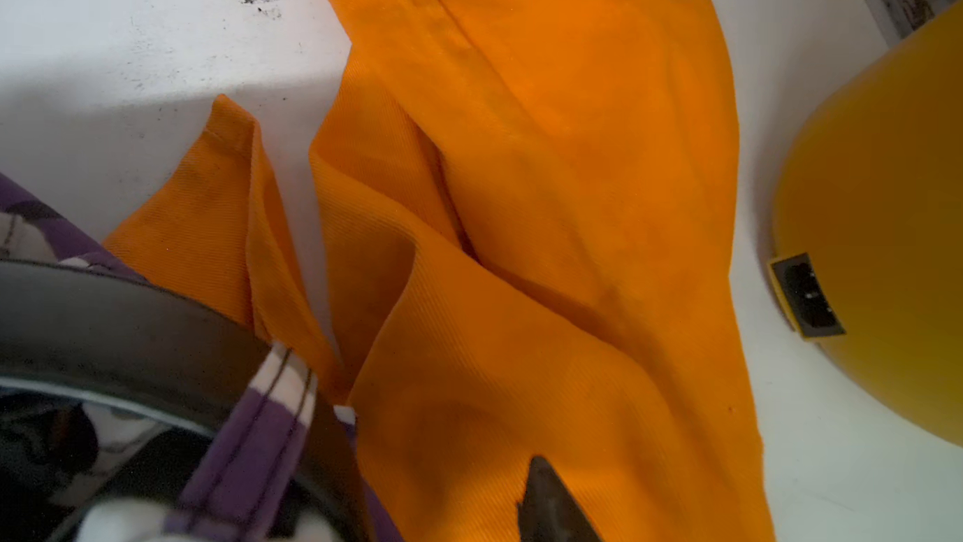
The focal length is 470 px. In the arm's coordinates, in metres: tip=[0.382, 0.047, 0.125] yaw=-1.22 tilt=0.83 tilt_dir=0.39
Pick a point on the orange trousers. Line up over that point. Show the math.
Orange trousers: pixel (524, 155)
Where the gripper would land: (431, 454)
Error right in the image ≈ 0.036 m
Error up in the image ≈ 0.099 m
Image right, in the arm's axes = (cos(yaw), sin(yaw)) = (cos(-1.22), sin(-1.22)) = (0.344, -0.939)
Image up, in the arm's axes = (-sin(yaw), cos(yaw)) = (0.939, 0.344)
Move = error right × image right + error up × image up = 0.036 × (0.344, -0.939) + 0.099 × (0.939, 0.344) = (0.105, 0.000) m
New position = tip + move = (0.382, 0.047) + (0.105, 0.000) = (0.487, 0.047) m
Distance to move = √(0.105² + 0.000²) = 0.105 m
Lined up before the move (within 0.02 m)? 0.105 ≥ 0.02, so no
